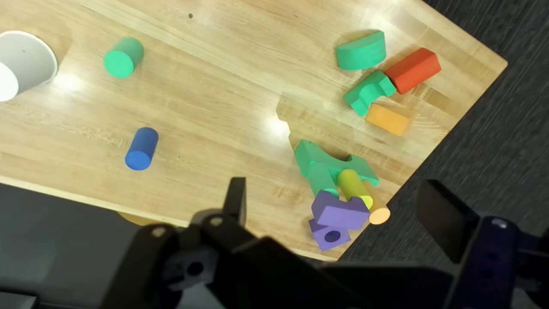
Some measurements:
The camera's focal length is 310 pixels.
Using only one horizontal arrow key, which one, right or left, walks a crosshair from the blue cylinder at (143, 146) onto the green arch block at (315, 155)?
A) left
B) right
B
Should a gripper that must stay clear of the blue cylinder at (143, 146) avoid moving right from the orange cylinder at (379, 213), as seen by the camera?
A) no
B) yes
A
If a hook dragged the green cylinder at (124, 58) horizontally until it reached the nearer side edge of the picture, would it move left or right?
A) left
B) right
A
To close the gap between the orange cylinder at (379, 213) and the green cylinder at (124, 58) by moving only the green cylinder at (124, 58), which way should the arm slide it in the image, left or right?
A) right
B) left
A
